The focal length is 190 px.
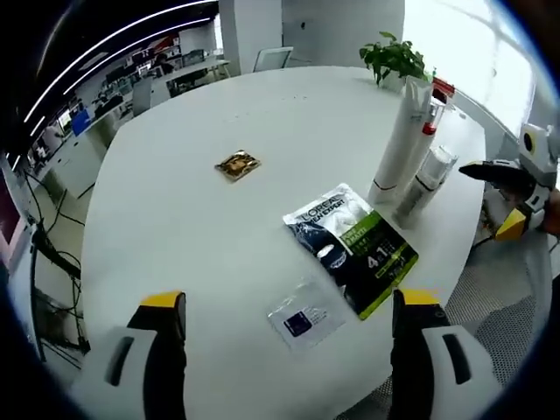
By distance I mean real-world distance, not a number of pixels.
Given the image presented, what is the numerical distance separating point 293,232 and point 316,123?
29.7 cm

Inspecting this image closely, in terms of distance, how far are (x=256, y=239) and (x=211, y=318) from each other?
0.369ft

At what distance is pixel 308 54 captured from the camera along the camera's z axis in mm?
2334

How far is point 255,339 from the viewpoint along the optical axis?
6.14 inches

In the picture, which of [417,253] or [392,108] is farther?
[392,108]

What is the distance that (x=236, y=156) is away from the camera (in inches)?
13.04

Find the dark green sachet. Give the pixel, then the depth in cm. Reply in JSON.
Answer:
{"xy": [351, 248], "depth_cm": 21.1}

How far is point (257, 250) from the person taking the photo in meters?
0.218

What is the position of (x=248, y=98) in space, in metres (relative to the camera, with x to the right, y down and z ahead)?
(-0.119, -0.371, 0.532)

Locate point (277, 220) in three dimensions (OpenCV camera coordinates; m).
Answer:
(-0.009, 0.015, 0.243)

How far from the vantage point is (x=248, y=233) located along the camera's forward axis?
23.3 centimetres

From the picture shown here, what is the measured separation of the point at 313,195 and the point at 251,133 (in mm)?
219

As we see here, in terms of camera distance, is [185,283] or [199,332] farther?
[185,283]

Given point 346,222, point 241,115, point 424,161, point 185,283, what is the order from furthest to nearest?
point 241,115, point 346,222, point 185,283, point 424,161

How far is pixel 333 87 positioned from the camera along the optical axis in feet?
2.037

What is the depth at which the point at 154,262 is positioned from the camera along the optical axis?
0.204 meters

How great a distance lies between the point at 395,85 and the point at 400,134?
875 millimetres

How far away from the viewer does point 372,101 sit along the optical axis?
541 mm
